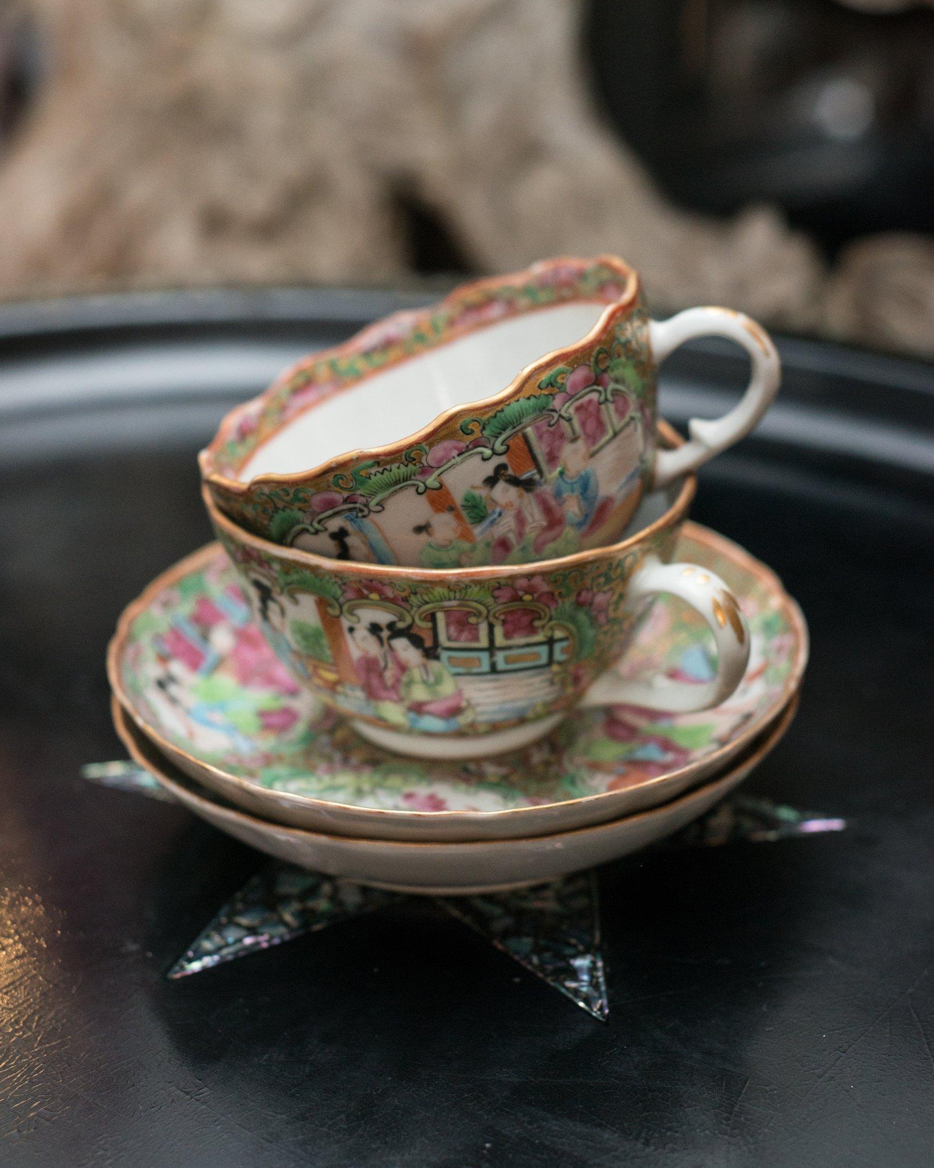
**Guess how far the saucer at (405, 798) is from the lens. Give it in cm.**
Approx. 38.7 cm.

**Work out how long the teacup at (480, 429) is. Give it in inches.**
Approx. 4.5 in.

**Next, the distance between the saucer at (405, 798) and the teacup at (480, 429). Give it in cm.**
Approx. 7.9 cm.

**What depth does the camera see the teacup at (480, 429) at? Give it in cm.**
Approx. 35.8 cm.

